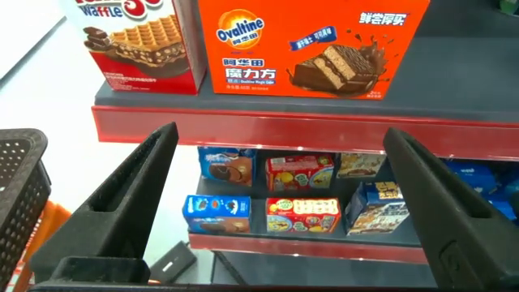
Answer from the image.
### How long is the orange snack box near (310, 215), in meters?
0.137 m

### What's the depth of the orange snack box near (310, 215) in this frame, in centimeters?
50.3 cm

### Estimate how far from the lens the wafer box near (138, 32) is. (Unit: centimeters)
21.4 cm

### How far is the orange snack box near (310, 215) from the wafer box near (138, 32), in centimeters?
41.2 cm

